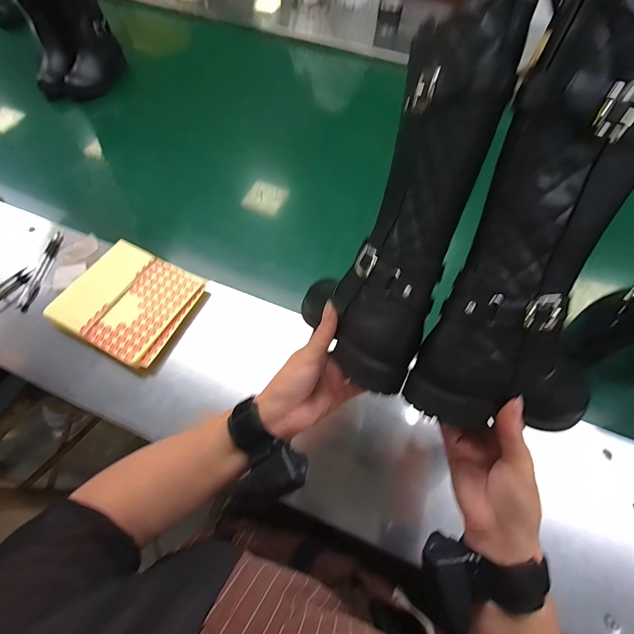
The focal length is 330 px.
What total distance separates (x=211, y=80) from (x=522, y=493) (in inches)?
51.54

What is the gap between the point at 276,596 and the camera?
0.246 m

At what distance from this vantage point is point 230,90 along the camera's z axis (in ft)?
3.682

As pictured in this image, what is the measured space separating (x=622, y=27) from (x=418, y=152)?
12.3 cm

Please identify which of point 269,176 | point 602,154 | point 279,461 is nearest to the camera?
point 602,154

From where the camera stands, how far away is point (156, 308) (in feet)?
1.634

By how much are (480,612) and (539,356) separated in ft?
0.711

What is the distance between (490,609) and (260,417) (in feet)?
0.806

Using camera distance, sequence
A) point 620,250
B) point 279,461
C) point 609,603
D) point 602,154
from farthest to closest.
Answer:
point 620,250 → point 609,603 → point 279,461 → point 602,154

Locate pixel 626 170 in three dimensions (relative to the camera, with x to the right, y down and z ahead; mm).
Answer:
(211, -100, 229)

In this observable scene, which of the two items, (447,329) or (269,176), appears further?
(269,176)

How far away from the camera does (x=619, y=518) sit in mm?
410

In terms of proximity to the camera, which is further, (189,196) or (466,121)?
(189,196)

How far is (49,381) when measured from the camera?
0.496m

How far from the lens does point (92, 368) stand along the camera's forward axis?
0.472 m

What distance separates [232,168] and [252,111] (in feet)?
0.703

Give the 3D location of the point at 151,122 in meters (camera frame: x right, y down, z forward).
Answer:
(-0.512, -0.605, 1.037)

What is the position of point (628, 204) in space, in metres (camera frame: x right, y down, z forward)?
(0.973, -0.353, 1.045)

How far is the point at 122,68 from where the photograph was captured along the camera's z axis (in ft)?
2.966

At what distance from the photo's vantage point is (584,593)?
0.378 metres

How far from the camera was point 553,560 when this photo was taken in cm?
39.5

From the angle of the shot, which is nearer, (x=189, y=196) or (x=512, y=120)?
(x=512, y=120)

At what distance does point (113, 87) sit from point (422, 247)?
3.491 feet
